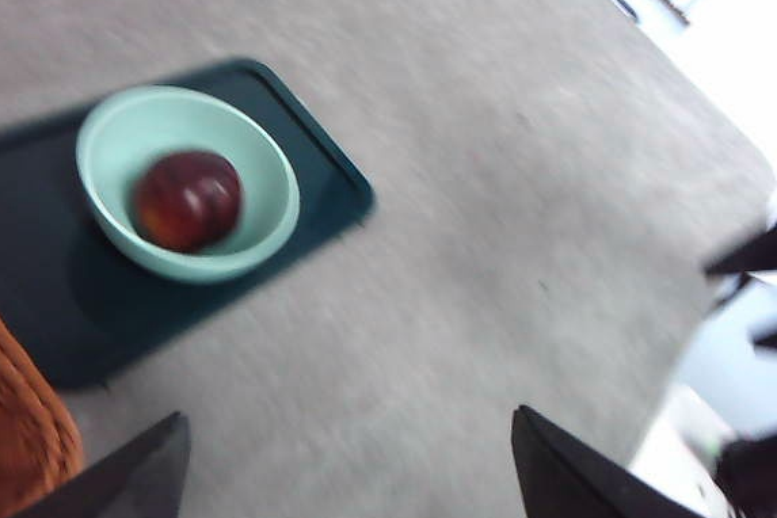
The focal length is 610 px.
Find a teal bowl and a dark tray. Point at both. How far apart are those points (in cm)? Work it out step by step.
Teal bowl: pixel (145, 122), depth ≈ 38.1 cm
Dark tray: pixel (0, 195), depth ≈ 36.0 cm
Difference in the image plane ≈ 9.1 cm
Depth difference = 38.1 − 36.0 = 2.1 cm
Straight-line distance = √(difference in the image plane² + depth difference²) = √(9.1² + 2.1²) = 9.3 cm
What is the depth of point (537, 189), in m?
0.58
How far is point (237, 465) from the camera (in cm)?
34.3
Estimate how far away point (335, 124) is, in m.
0.51
